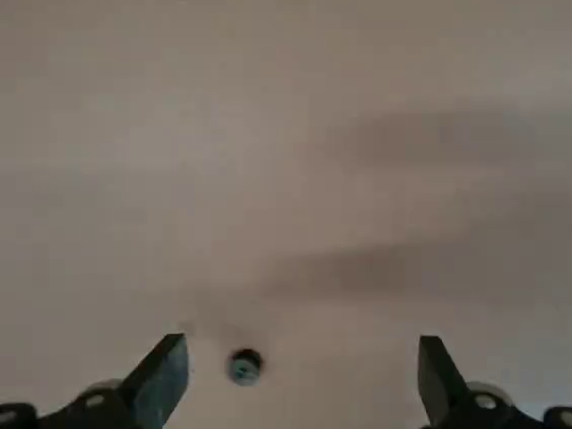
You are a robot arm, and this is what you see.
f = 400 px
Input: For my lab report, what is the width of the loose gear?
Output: 0.022 m
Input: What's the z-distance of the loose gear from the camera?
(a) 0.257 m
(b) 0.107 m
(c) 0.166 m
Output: a
